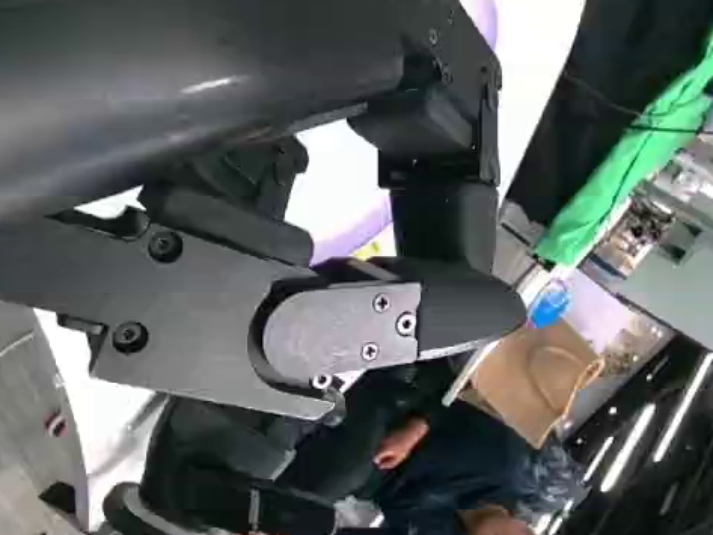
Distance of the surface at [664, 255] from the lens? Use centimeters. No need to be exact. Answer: 138
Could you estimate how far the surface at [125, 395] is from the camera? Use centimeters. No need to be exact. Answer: 36
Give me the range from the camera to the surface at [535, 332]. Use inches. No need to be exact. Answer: 59
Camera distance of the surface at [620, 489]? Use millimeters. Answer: 4155
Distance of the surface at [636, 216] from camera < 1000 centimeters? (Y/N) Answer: Y
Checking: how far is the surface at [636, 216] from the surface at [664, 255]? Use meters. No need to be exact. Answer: 4.94
